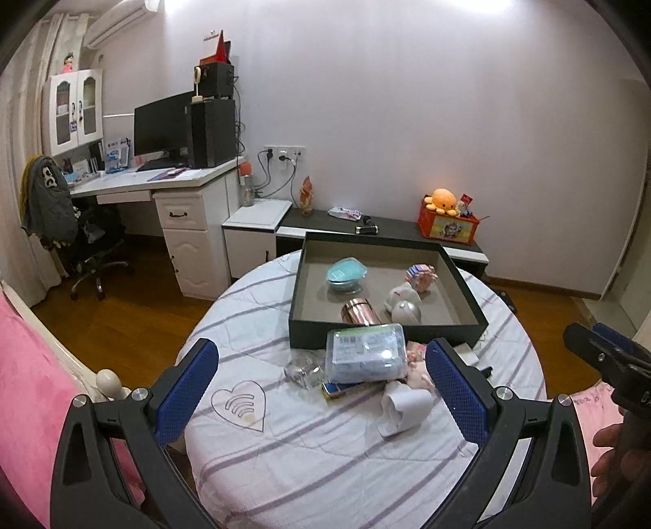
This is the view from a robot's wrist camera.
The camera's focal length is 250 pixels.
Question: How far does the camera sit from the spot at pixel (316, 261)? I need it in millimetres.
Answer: 493

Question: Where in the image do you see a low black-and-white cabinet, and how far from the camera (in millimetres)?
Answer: (395, 228), 1378 millimeters

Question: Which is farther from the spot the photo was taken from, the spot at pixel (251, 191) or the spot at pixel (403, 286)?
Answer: spot at pixel (251, 191)

